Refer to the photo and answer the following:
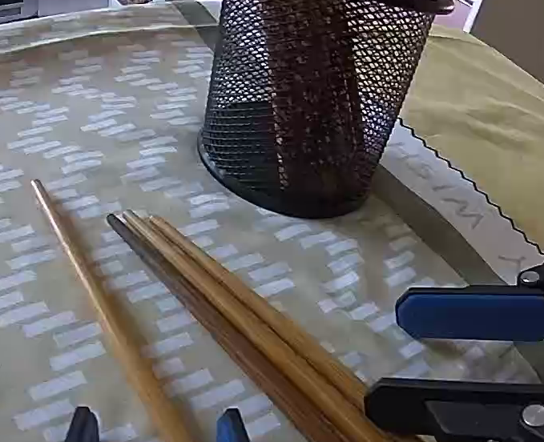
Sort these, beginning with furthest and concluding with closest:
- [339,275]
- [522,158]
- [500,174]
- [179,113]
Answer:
[522,158], [500,174], [179,113], [339,275]

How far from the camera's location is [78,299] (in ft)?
0.47

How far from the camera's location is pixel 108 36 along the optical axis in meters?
0.27

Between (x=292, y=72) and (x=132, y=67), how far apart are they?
12.8 cm

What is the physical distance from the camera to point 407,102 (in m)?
0.31

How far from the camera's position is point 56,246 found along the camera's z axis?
15.6 cm

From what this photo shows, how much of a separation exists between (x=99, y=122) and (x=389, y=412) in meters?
0.17

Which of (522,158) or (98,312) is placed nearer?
(98,312)

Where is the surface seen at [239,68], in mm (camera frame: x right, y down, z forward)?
(-10, -56, 175)

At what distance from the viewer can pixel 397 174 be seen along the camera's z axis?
24.5cm

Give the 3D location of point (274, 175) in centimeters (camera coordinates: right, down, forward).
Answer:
(0.1, -1.8, 19.2)

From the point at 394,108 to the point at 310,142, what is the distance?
0.04 m

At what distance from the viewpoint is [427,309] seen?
0.522 ft

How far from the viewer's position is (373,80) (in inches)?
6.61

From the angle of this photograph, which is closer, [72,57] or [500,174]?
[72,57]

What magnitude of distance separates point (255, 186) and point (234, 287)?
5.0 cm

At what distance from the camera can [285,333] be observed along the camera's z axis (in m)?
0.15

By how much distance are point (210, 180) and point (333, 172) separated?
0.05 m

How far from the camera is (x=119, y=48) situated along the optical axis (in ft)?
0.87

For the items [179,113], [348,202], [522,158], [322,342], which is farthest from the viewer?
[522,158]

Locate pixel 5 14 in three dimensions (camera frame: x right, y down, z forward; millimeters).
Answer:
(-1173, -1036, 1941)

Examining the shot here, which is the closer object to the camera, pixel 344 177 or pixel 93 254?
pixel 93 254

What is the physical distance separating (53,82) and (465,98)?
0.29 meters
